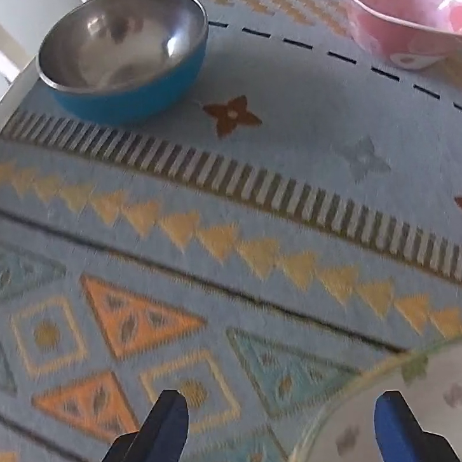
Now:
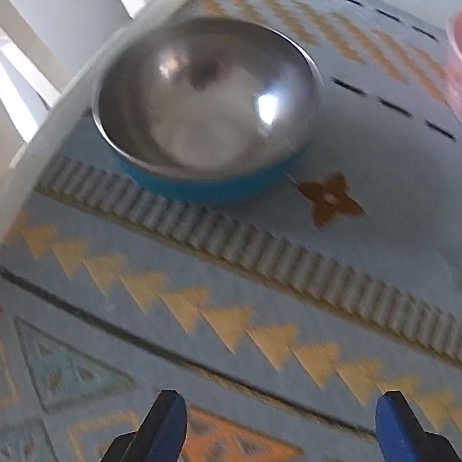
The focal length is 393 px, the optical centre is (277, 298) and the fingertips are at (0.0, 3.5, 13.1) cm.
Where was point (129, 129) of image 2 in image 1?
[62, 70]
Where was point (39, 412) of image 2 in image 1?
out of view
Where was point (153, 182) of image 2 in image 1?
[73, 102]
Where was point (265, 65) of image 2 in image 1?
[169, 16]
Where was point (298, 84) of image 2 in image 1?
[193, 24]
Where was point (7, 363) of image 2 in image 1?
out of view
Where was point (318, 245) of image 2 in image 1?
[220, 149]
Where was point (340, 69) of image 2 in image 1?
[249, 20]
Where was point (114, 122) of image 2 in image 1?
[50, 67]
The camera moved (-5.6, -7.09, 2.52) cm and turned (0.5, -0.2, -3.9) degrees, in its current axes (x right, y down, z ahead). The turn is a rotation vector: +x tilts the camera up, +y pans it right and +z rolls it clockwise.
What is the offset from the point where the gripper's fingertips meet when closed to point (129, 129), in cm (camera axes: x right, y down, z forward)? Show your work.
In image 1: (62, 70)
Lens distortion: too large to triangulate
Estimated depth ≈ 18.0 cm
Right of the camera ≈ -7.7 cm
Down from the camera ≈ -8.7 cm
From the fingertips = (right, down, depth) - fingertips = (-7.7, -8.7, 18.0) - (0.0, 3.5, 13.1) = (-7.7, -12.2, 4.9) cm
Would closing now pinch that exact spot? no
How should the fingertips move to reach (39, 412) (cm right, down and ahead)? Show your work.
In image 1: out of view, so can't triangulate
Estimated depth ≈ 18.9 cm
Right of the camera ≈ -13.8 cm
Down from the camera ≈ 6.6 cm
From the fingertips = (right, down, depth) - fingertips = (-13.8, 6.6, 18.9) - (0.0, 3.5, 13.1) = (-13.8, 3.1, 5.8) cm
Would closing now pinch that exact spot? no
